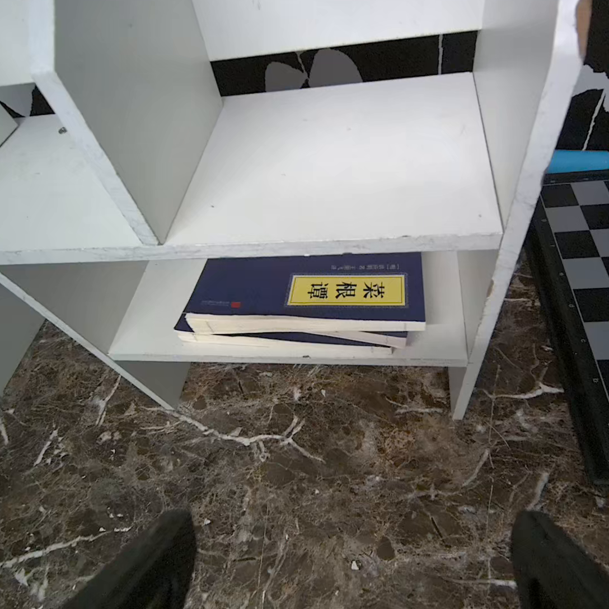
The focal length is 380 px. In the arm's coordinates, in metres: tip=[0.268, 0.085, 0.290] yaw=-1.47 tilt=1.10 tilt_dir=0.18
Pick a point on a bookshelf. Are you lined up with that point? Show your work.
Bookshelf: at (163, 176)
Going straight down, the gripper lands at: (398, 583)
Error right in the picture: about -0.108 m
Error up in the picture: about 0.167 m
Picture right, in the arm's axes = (cos(yaw), sin(yaw)) = (cos(-1.47), sin(-1.47)) = (0.101, -0.995)
Picture up, in the arm's axes = (-sin(yaw), cos(yaw)) = (0.995, 0.101)
Move = error right * picture right + error up * picture up = -0.108 * (0.101, -0.995) + 0.167 * (0.995, 0.101) = (0.155, 0.124) m
New position = tip + move = (0.268, 0.085) + (0.155, 0.124) = (0.423, 0.209) m
Length of the move = sqrt(0.155^2 + 0.124^2) = 0.198 m
Lined up (within 0.02 m)? 0.198 >= 0.02, so no
